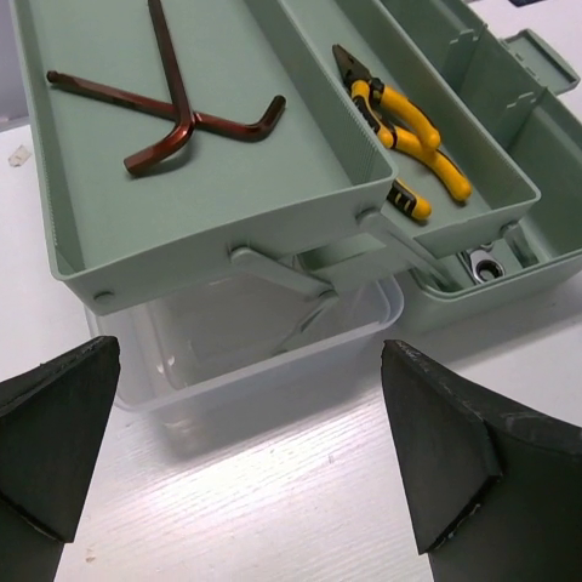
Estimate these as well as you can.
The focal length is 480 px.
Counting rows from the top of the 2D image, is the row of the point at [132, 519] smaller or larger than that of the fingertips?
larger
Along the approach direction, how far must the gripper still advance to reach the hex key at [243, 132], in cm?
18.2 centimeters
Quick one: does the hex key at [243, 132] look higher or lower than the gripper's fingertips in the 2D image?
higher
